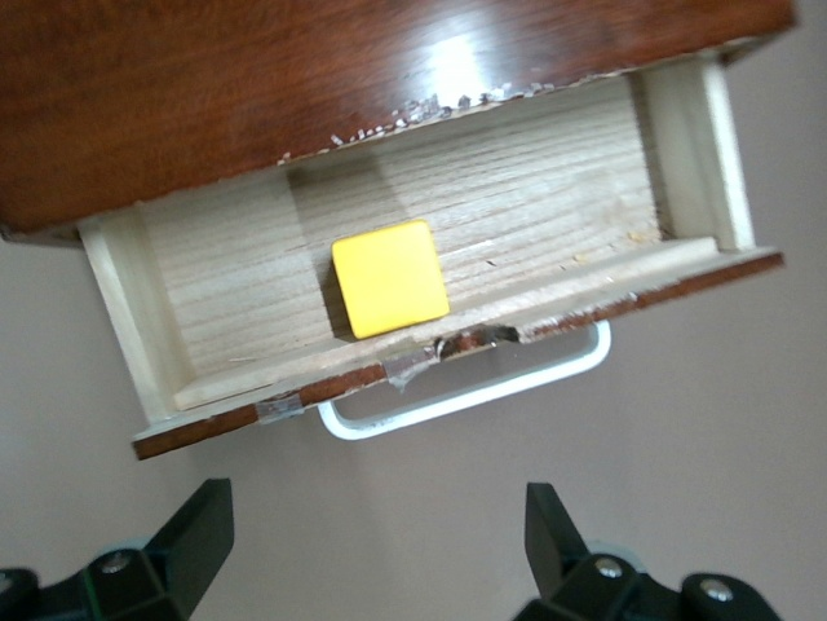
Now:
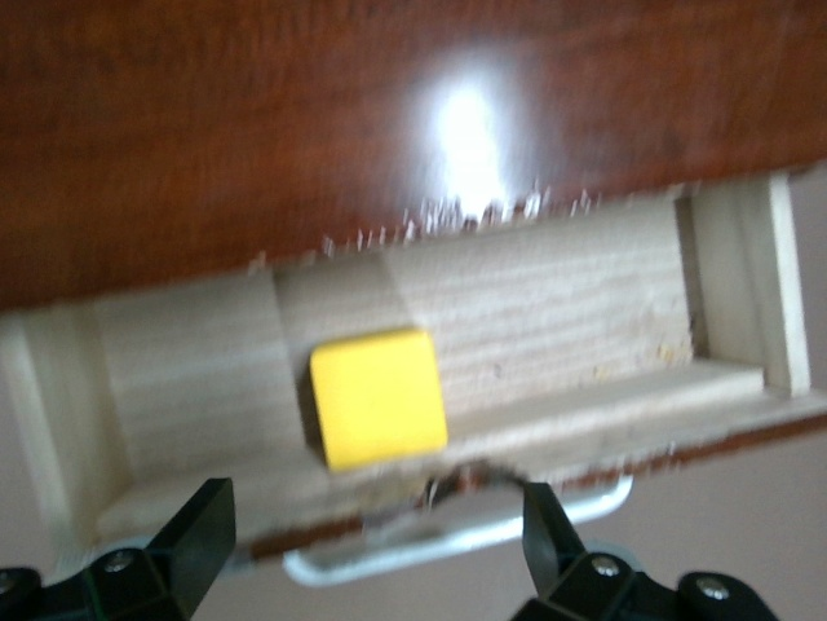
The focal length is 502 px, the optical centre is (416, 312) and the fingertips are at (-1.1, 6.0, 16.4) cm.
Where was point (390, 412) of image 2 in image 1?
[400, 288]
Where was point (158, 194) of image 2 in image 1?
[203, 110]
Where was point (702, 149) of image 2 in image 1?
[632, 38]
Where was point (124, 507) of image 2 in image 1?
[194, 388]
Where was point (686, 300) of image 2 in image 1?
[651, 192]
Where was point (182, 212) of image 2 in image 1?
[223, 123]
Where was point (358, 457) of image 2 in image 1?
[378, 329]
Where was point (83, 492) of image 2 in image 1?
[162, 372]
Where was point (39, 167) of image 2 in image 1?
[113, 98]
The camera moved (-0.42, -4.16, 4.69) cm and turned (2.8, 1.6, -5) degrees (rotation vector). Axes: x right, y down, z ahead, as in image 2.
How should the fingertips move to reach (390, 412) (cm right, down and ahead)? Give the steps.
Same point in image 1: (400, 288)
Lens distortion: small
Without the rotation = (400, 288) rotated by (-2.8, -1.6, 5) degrees = (387, 311)
Parallax in y = 311 − 412 = -101 px
Pixels from centre = 311 − 312 = -1 px
Depth = (focal length × move down − pixels from centre × move ahead) / parallax = (502 × (-4.16) − (-1) × 4.69) / (-101) = (-2088.32 − (-4.69)) / (-101) = -2083.63 / (-101) = 20.6 cm
Right of the camera = (x − centre x) × depth / focal length = (390 − 416) × 20.6 / 502 = -1.1 cm
Down from the camera = (y − centre y) × depth / focal length = (412 − 312) × 20.6 / 502 = 4.1 cm
From the fingertips = (right, down, depth) − fingertips = (-1.1, 4.1, 20.6) − (-1.1, 6.0, 16.4) = (0.0, -1.9, 4.2) cm
Would closing now pinch that exact spot? no
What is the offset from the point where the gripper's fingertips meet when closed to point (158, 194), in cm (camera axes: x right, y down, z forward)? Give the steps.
Same point in image 1: (203, 110)
Lens distortion: small
Without the rotation = (203, 110) rotated by (-2.8, -1.6, 5) degrees = (208, 118)
Parallax in y = 118 − 194 = -76 px
Pixels from centre = 118 − 312 = -194 px
Depth = (focal length × move down − pixels from centre × move ahead) / parallax = (502 × (-4.16) − (-194) × 4.69) / (-76) = (-2088.32 − (-909.86)) / (-76) = -1178.46 / (-76) = 15.5 cm
Right of the camera = (x − centre x) × depth / focal length = (158 − 416) × 15.5 / 502 = -8.0 cm
Down from the camera = (y − centre y) × depth / focal length = (194 − 312) × 15.5 / 502 = -3.6 cm
From the fingertips = (right, down, depth) − fingertips = (-8.0, -3.6, 15.5) − (-1.1, 6.0, 16.4) = (-6.9, -9.6, -0.9) cm
Would closing now pinch that exact spot? no
